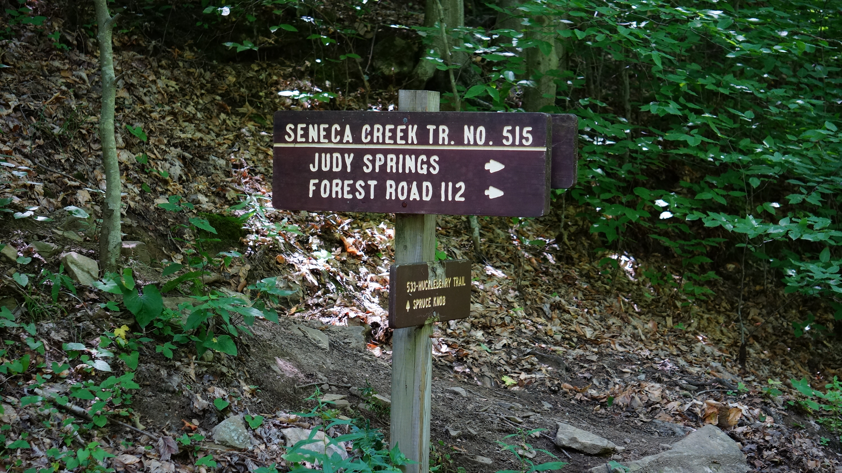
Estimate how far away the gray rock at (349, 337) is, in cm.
454.7
